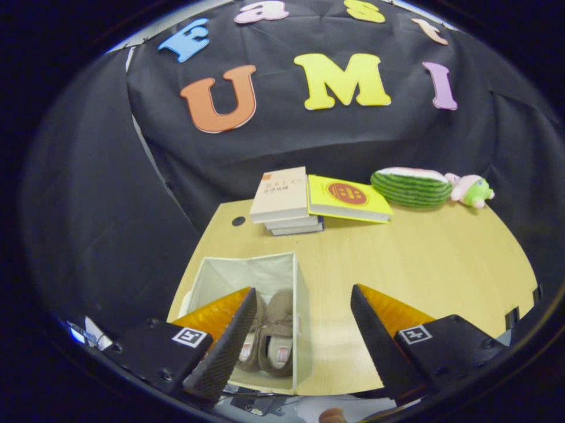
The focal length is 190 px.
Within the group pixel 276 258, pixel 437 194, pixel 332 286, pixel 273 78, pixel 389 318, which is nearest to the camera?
pixel 389 318

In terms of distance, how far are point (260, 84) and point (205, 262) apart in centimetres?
73.9

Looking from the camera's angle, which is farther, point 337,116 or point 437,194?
point 337,116

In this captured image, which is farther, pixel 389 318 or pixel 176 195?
pixel 176 195

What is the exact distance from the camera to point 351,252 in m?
0.506

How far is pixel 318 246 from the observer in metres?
0.555

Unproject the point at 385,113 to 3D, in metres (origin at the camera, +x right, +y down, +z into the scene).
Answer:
(0.416, -0.483, 0.628)

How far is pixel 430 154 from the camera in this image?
0.701m

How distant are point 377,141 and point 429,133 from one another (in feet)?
0.974

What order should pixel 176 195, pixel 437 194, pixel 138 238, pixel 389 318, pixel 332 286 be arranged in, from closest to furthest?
pixel 389 318 → pixel 332 286 → pixel 437 194 → pixel 138 238 → pixel 176 195

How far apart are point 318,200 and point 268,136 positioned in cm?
41.1

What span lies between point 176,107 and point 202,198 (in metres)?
0.549

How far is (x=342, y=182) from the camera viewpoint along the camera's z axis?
0.681 m

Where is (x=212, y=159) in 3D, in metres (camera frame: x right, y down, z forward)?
(-0.325, -0.274, 0.817)

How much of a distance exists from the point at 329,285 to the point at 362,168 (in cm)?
61.7

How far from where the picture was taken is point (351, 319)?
33.9cm

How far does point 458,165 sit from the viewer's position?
0.696 meters

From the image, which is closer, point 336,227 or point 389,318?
point 389,318

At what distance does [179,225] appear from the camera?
0.961m

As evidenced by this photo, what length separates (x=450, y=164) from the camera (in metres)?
0.706

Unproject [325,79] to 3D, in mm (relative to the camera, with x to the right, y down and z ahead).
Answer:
(151, -605, 573)

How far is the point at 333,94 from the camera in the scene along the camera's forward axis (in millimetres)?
614

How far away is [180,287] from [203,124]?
2.437 ft
